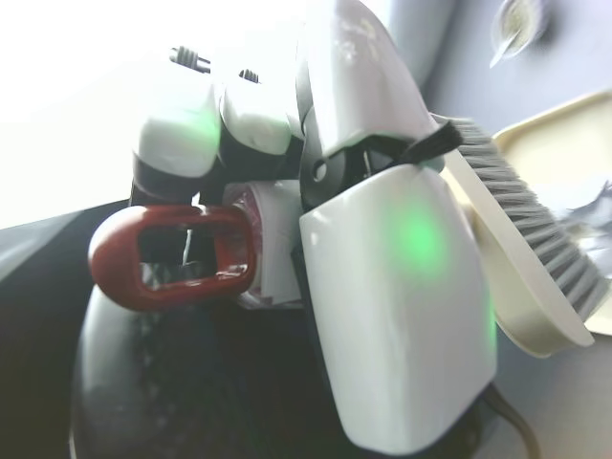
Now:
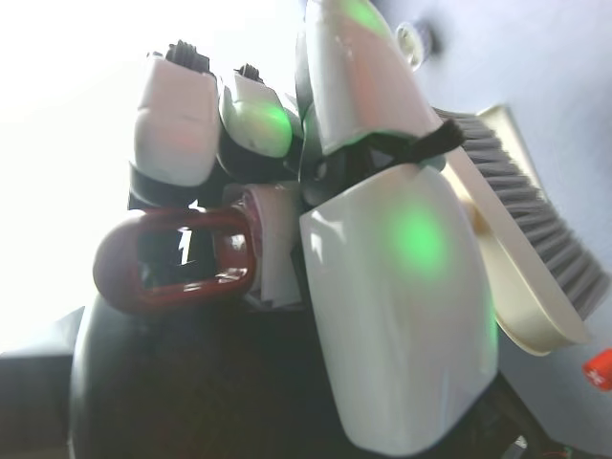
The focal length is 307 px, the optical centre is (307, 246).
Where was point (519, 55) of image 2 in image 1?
out of view
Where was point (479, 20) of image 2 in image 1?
out of view
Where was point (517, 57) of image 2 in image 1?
out of view
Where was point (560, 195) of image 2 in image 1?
out of view
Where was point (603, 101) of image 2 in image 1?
out of view
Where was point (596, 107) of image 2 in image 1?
out of view
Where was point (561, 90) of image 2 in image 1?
out of view
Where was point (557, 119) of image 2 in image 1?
out of view
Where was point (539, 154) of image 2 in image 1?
out of view
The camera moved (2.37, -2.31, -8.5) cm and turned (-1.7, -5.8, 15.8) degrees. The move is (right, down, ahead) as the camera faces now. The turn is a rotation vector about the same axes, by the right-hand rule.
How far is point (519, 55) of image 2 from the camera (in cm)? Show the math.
Same point in image 1: out of view, so can't triangulate
Estimated depth ≈ 21.3 cm
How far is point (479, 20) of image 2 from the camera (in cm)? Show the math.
Same point in image 1: out of view, so can't triangulate
Estimated depth ≈ 22.6 cm
